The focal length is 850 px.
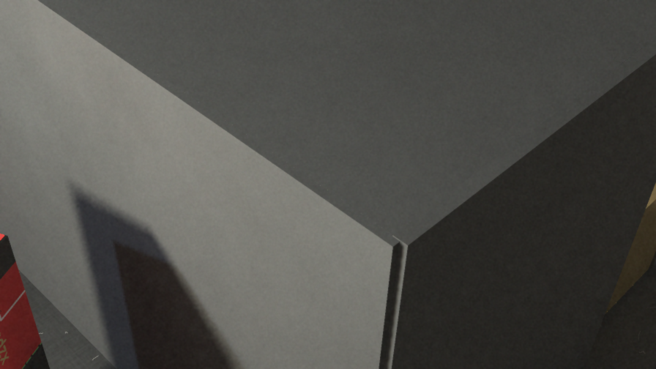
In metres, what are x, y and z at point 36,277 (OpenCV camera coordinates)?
(-0.209, 0.067, 0.608)

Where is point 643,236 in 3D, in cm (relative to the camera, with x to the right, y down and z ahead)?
(21.5, 3.6, 57.6)

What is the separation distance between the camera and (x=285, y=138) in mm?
311

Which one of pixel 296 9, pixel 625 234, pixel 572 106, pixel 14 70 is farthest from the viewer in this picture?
pixel 625 234

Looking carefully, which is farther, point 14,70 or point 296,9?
point 14,70

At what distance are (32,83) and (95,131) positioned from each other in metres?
0.06

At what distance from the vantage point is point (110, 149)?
39.9 cm

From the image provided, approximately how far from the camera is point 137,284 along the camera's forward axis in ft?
1.51

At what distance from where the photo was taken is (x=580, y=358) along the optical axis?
56.3 cm

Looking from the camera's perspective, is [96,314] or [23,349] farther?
[96,314]

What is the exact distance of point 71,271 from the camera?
1.765 feet

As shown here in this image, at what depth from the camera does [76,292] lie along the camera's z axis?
0.55 metres

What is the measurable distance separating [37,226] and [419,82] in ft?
1.02

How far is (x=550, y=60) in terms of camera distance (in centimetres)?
35.5

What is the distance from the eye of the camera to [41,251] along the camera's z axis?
0.57m

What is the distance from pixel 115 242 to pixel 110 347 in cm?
12.9

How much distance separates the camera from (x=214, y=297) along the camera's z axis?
39.4cm

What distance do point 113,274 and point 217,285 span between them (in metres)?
0.12

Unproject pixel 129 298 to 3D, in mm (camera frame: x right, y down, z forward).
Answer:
(-113, 65, 482)

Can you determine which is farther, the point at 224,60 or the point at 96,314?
the point at 96,314

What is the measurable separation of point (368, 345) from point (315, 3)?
0.16m

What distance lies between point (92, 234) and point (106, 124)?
0.11m

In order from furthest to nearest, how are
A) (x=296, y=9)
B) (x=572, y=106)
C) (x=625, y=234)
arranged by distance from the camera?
1. (x=625, y=234)
2. (x=296, y=9)
3. (x=572, y=106)
